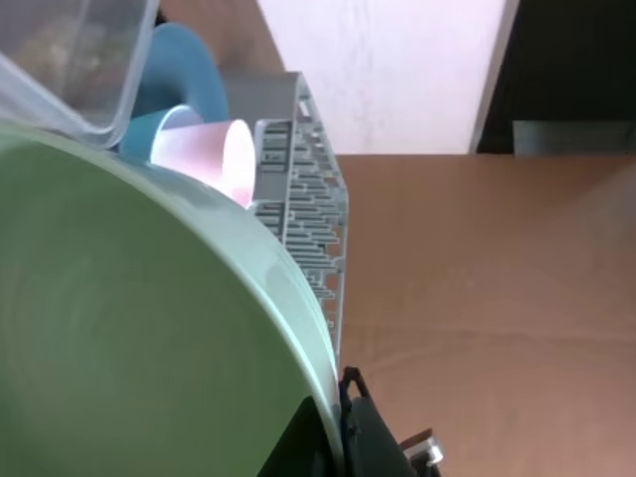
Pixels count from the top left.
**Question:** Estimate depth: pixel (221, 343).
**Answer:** 5.0 inches, roughly.

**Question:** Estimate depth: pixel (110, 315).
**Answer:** 5.3 inches, roughly.

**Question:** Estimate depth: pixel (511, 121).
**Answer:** 41.1 inches, roughly.

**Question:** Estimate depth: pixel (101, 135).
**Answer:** 8.3 inches, roughly.

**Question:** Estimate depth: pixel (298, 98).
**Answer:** 23.0 inches, roughly.

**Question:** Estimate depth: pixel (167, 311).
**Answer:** 5.1 inches, roughly.

